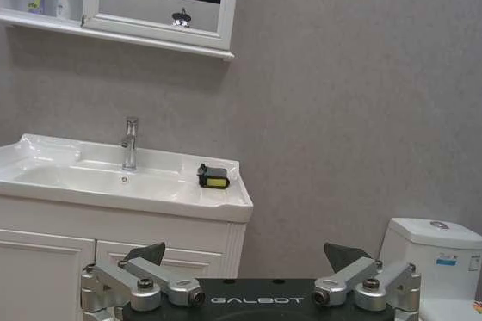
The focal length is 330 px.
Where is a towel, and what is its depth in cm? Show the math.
Position in the image: (213, 177)
Endpoints: (197, 175), (228, 178)
Size in the image = √((228 − 197)² + (178 − 175)²) = 31 px
Actual size ≈ 10.2 cm
Depth = focal length × actual size / size in the image = 330 × 10.2 / 31 = 108.6 cm
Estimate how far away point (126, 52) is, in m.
1.148
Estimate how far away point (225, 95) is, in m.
1.212
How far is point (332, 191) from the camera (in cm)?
132.7
